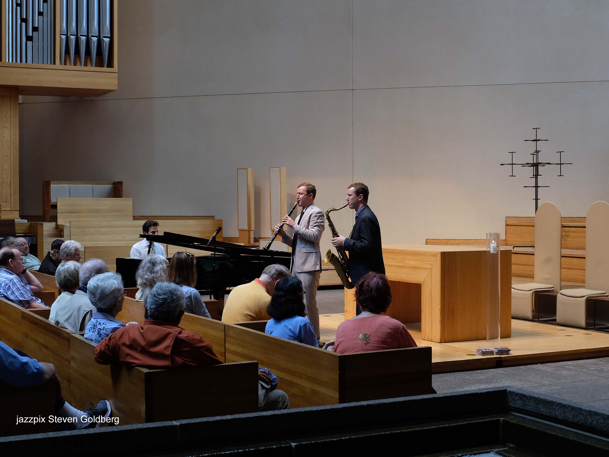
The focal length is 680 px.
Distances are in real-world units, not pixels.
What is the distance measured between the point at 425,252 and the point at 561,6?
20.2 ft

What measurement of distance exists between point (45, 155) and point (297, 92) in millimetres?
4087

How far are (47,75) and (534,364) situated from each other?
716 centimetres

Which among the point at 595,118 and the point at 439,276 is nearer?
the point at 439,276

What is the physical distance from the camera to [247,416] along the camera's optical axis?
1.67 m

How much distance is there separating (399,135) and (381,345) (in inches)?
292

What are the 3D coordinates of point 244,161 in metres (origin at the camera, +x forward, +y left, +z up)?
(10.28, 0.91, 1.01)

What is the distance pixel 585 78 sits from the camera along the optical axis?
965cm

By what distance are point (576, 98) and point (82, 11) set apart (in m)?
7.00

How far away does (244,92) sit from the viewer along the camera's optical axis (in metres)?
10.3

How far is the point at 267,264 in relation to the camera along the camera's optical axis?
6876mm

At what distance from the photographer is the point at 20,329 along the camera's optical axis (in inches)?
158

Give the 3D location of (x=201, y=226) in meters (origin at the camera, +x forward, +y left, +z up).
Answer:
(9.70, 1.47, 0.03)

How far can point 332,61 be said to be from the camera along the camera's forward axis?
1010 centimetres

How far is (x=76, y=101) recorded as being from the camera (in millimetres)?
10517

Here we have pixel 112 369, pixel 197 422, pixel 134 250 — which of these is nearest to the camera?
pixel 197 422

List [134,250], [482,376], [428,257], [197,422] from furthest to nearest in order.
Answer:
[134,250]
[428,257]
[482,376]
[197,422]

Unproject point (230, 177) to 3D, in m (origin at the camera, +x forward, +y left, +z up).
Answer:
(10.32, 1.13, 0.77)

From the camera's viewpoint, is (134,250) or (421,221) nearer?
(134,250)

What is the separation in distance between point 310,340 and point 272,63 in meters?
7.60

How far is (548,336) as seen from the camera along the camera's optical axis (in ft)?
18.7

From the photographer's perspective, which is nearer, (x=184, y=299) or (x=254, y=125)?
(x=184, y=299)

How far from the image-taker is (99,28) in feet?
30.5
